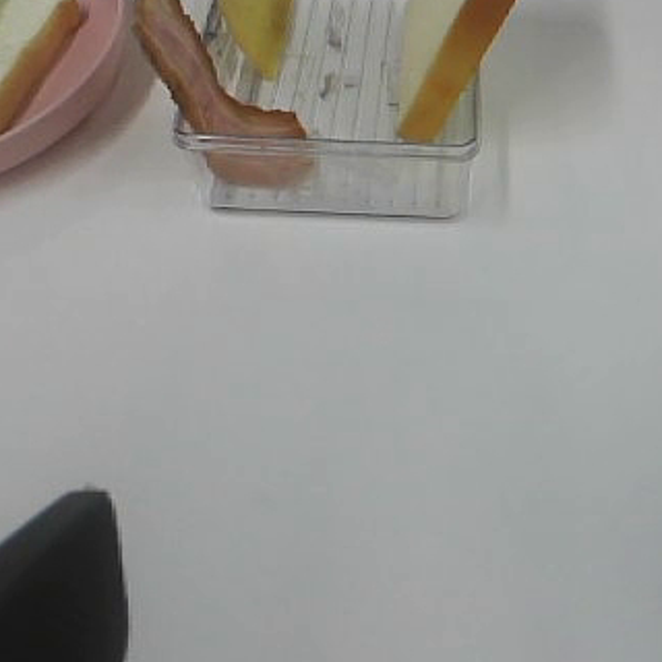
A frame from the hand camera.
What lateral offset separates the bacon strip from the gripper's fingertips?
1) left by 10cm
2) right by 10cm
1

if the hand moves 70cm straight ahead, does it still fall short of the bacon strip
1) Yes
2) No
2

